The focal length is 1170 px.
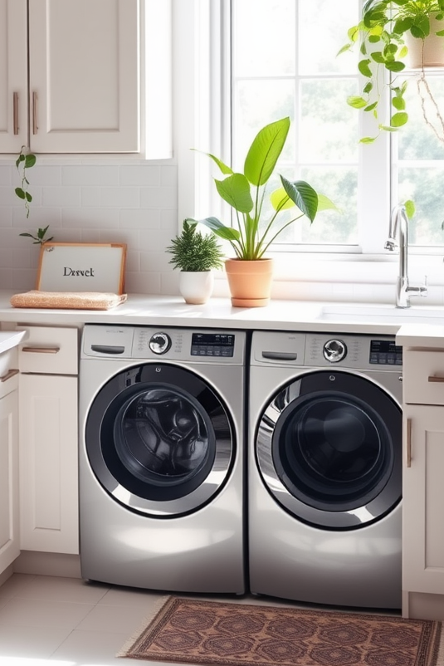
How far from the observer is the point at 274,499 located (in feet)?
12.5

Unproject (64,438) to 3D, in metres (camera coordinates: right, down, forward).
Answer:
(-0.53, 0.36, 3.97)

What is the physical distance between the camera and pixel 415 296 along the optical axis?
4.26m

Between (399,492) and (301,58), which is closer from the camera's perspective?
(399,492)

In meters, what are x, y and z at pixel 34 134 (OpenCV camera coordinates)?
(-0.66, -0.70, 4.05)

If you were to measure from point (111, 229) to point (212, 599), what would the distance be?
1.42 m

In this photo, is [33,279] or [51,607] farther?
[33,279]

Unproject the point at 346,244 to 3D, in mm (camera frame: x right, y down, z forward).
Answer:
(468, -333, 4413)

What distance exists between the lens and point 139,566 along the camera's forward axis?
394cm

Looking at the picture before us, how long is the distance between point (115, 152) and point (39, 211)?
62 centimetres

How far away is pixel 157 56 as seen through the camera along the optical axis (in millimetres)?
4097

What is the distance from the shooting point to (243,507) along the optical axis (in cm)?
386

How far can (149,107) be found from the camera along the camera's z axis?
4.03 m

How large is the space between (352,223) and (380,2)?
835 millimetres

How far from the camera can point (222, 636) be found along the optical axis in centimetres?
362

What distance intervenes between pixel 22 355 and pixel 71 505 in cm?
53

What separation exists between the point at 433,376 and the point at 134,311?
39.5 inches

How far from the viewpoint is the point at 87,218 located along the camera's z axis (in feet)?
14.6

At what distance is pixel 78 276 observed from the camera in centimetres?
430

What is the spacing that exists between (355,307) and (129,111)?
106 centimetres
